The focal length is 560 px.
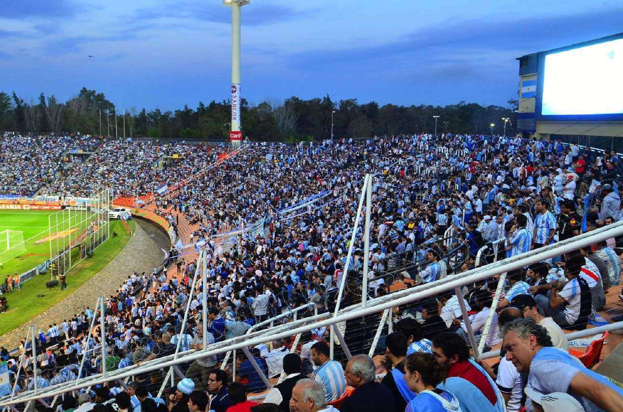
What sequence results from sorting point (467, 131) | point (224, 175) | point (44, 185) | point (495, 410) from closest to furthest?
point (495, 410) < point (224, 175) < point (44, 185) < point (467, 131)

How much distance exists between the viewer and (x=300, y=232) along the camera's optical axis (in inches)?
844

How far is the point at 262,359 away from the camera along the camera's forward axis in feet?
25.5

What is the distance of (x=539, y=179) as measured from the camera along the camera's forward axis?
623 inches

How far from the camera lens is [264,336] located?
5794mm

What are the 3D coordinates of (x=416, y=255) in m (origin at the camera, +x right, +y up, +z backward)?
(2.17, -1.03, -11.73)

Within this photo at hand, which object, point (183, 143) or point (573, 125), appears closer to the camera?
point (573, 125)

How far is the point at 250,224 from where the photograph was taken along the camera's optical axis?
99.4 ft

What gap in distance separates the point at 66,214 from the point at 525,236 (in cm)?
4643

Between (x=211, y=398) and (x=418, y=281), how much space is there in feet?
14.8

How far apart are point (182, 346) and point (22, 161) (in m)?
66.2

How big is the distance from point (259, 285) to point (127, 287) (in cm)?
1168

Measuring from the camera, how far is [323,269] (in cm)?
1468

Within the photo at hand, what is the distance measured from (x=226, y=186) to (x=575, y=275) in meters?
39.6

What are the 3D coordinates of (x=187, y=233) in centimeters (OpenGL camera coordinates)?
(-814, -183, -3607)

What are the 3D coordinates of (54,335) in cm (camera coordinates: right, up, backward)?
(-927, -468, -1952)

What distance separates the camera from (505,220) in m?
11.4

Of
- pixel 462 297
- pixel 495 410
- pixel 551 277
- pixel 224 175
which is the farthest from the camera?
pixel 224 175

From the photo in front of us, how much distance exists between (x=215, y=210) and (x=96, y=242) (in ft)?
27.1

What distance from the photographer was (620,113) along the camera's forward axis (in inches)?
1109

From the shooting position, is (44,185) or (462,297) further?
(44,185)

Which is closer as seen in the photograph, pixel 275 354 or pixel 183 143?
pixel 275 354

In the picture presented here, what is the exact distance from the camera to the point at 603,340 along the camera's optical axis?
4.87 metres
